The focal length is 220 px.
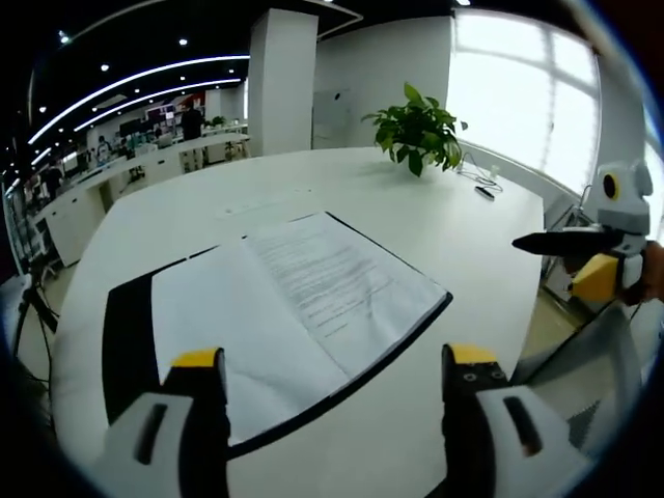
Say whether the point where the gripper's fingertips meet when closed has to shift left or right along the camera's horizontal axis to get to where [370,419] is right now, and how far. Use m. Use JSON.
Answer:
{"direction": "right", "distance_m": 0.030}

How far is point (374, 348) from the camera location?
0.208 metres

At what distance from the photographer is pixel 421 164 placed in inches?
27.16

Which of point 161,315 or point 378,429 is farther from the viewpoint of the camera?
point 161,315

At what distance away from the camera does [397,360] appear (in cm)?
20.7

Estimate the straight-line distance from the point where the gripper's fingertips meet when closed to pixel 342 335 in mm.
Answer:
111

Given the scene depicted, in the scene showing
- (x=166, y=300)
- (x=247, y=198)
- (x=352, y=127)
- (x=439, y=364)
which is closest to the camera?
(x=439, y=364)

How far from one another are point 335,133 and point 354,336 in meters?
3.626

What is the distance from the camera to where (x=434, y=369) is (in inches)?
7.64

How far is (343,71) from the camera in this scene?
263.1cm

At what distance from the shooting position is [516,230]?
50.4 cm

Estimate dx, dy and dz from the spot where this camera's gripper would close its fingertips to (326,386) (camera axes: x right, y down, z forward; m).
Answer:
(-0.011, 0.069, 0.059)

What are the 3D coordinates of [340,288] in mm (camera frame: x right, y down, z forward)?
(8, 51, 278)

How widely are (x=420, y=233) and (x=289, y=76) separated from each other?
9.323ft

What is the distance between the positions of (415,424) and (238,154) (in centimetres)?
498.6

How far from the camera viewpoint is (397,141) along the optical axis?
72.6 cm

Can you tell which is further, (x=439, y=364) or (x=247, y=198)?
(x=247, y=198)

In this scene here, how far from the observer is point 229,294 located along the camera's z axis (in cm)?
26.2

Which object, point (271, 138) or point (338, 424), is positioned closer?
point (338, 424)

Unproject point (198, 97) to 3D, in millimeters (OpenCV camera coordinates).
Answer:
(-4107, -4601, 4428)

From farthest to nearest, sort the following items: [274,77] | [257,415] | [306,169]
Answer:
[274,77]
[306,169]
[257,415]

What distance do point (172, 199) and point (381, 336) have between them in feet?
2.295

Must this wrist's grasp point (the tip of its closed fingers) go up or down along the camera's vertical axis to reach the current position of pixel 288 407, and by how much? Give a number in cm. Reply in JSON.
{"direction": "down", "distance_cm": 8.4}

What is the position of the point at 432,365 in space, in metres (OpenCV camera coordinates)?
(0.108, 0.129, 0.199)

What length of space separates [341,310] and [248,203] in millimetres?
391

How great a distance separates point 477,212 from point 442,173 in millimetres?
451

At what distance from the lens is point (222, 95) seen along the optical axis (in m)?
4.922
